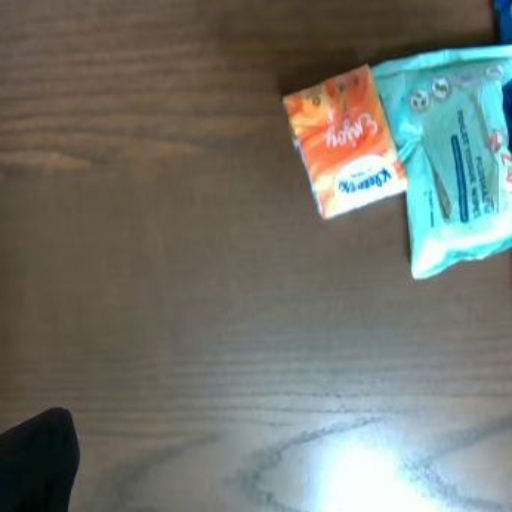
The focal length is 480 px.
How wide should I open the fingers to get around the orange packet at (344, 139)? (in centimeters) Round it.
5
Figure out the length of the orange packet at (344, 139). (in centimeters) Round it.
7
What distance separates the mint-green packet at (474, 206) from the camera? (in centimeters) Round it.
26
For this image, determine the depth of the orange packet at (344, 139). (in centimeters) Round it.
27
